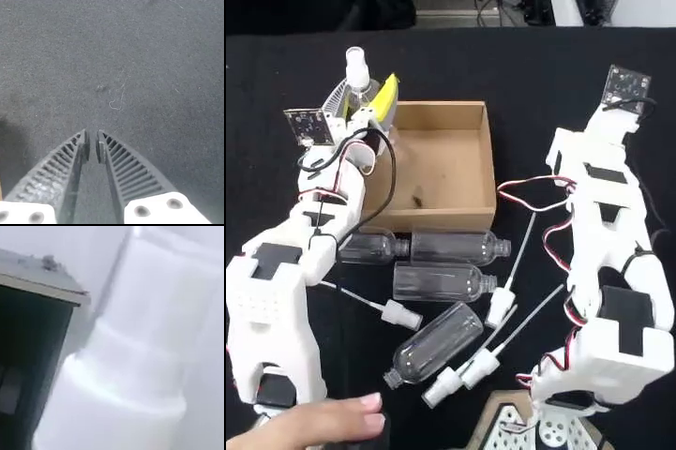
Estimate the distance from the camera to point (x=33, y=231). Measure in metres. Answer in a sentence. The depth at point (x=33, y=231) is 1.54 m.
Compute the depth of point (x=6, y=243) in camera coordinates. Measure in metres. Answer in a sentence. The depth of point (x=6, y=243) is 1.57 m.
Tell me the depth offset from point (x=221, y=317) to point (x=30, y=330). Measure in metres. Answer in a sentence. The distance from the camera to point (x=30, y=330) minus the distance to point (x=221, y=317) comes out to 0.37 m.
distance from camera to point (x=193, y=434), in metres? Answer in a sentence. Looking through the camera, point (x=193, y=434) is about 1.05 m away.
